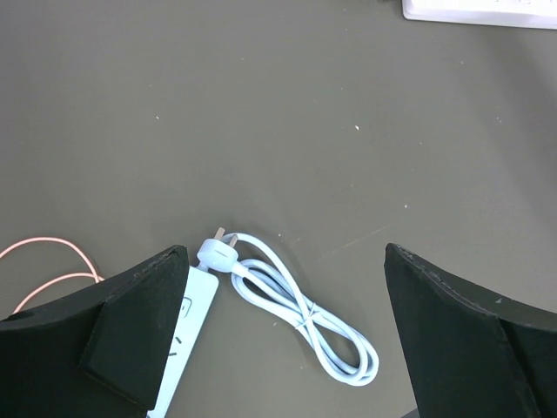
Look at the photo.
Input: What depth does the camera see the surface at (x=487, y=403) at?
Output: That's 73 millimeters.
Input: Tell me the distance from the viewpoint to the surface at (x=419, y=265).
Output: Roughly 115 millimeters from the viewpoint.
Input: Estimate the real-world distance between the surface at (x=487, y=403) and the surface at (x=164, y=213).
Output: It's about 338 millimeters.
